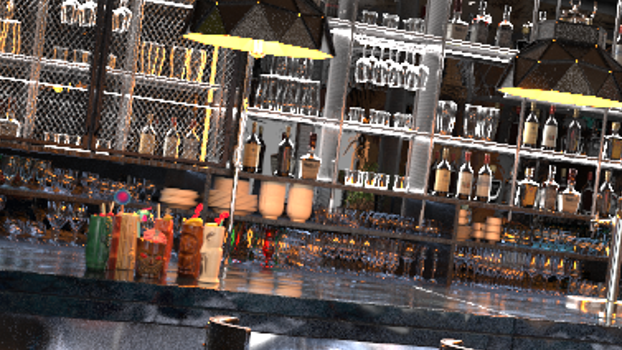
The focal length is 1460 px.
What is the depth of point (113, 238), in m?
5.29
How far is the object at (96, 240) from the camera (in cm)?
517.3
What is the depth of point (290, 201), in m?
8.29
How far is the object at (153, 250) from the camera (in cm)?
524.7
